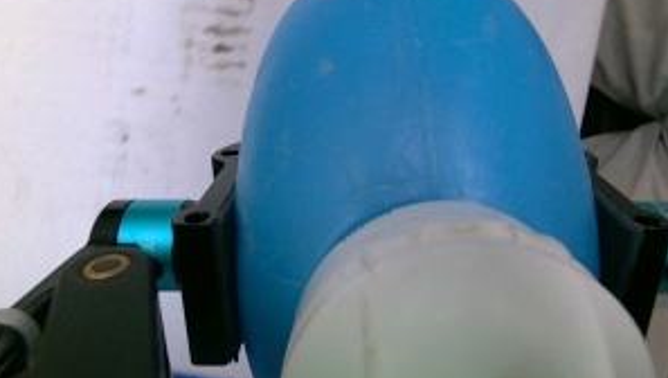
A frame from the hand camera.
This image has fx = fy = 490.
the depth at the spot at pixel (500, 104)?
3.1 inches

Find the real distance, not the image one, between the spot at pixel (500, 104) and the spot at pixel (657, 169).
18.0 inches

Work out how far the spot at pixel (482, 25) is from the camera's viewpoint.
3.4 inches

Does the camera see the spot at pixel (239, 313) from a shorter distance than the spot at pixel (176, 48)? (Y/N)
Y

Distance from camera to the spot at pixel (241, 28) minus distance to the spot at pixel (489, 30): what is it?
8.9 inches

